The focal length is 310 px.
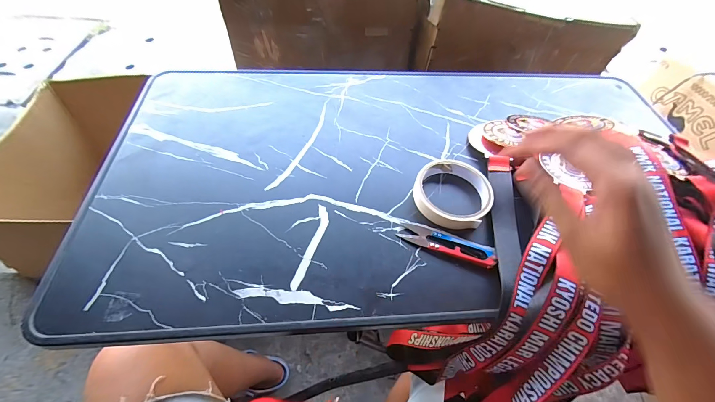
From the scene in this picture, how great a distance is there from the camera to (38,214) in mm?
691

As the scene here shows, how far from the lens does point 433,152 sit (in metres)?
0.413

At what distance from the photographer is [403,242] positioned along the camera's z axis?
331 mm

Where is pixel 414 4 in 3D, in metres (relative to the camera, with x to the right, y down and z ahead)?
(0.114, -0.396, 0.625)

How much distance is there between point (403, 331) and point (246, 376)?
0.469 m

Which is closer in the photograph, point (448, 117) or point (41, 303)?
point (41, 303)

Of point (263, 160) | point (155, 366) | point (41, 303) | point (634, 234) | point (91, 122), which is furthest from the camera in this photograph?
point (91, 122)

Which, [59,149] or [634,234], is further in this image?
[59,149]

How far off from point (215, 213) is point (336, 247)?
0.137 metres

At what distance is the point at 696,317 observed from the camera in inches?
7.24

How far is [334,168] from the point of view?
1.258 feet

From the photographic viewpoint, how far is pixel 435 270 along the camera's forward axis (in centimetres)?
31.6

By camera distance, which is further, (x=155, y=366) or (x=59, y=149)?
(x=59, y=149)

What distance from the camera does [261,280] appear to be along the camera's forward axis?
296mm

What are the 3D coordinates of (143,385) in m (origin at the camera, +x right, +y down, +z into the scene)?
(-0.291, 0.250, 0.420)

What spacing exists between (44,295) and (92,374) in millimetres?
242

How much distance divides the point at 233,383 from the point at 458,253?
57.8cm

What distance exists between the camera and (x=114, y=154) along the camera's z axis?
373 mm

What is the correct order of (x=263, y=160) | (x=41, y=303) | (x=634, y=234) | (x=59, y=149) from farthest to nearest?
(x=59, y=149), (x=263, y=160), (x=41, y=303), (x=634, y=234)

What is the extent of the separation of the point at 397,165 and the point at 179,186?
0.854 feet

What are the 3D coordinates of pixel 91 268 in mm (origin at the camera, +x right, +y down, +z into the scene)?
(-248, 62, 288)

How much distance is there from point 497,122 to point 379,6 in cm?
37.2

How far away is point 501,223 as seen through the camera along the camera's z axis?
1.108ft
